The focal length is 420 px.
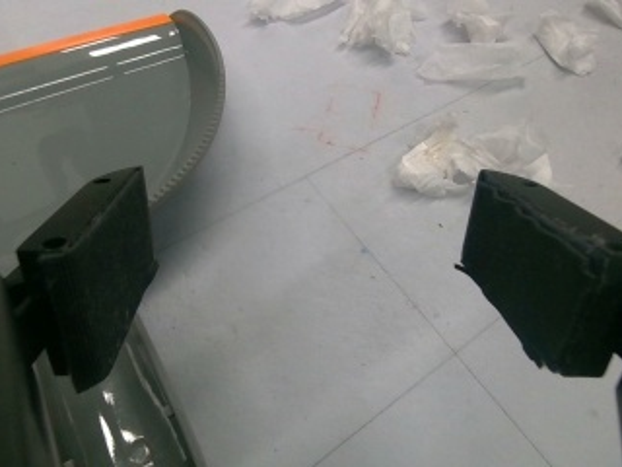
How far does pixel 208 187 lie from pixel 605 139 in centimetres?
19.5

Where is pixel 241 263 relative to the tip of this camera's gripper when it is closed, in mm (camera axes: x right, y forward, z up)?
(-25, 54, -16)

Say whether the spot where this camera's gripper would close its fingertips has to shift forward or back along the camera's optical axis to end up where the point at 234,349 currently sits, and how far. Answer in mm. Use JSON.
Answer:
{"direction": "forward", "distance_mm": 37}

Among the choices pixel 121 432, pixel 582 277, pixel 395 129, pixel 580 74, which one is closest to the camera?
pixel 582 277

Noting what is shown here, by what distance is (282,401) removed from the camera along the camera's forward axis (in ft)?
0.452

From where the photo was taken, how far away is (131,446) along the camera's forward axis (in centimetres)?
9.9

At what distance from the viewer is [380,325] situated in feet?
0.509

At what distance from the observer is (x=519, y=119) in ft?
0.719

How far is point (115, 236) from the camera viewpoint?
0.268ft

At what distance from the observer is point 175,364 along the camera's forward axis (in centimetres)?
14.0

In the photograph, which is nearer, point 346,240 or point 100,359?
point 100,359

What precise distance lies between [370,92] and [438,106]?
35 mm

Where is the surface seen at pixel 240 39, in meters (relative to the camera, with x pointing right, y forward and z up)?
(-0.040, 0.232, 0.108)

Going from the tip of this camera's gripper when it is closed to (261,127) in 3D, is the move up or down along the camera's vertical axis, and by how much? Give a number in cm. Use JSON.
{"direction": "up", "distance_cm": 4.6}

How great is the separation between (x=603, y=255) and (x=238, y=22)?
229 mm

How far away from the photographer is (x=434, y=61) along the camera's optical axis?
23.5 cm

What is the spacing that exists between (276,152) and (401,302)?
8.6 cm

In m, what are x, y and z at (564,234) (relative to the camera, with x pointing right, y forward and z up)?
(0.044, 0.077, 0.000)

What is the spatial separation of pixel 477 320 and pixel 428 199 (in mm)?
55

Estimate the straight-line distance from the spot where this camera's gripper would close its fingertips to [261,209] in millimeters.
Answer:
71

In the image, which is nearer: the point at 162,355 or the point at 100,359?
the point at 100,359

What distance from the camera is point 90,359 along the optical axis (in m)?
0.073

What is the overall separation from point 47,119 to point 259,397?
0.158 metres

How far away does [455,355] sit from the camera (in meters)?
0.153

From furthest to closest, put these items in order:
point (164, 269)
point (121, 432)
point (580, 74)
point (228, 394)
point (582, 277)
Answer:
point (580, 74) → point (164, 269) → point (228, 394) → point (121, 432) → point (582, 277)

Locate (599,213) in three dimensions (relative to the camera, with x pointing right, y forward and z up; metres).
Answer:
(0.127, 0.193, 0.009)

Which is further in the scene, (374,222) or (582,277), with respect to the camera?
(374,222)
